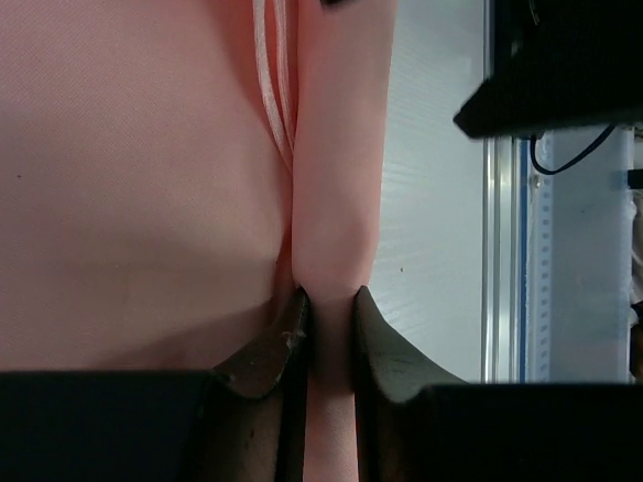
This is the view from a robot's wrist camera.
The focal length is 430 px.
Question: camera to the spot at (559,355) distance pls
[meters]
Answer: 0.390 meters

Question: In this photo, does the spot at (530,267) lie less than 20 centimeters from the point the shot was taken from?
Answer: nope

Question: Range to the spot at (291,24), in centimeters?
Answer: 14.2 centimeters

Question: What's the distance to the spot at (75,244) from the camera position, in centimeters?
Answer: 10.0 centimeters

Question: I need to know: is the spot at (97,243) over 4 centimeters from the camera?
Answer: yep

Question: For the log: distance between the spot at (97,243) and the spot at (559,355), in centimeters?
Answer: 41.0 centimeters

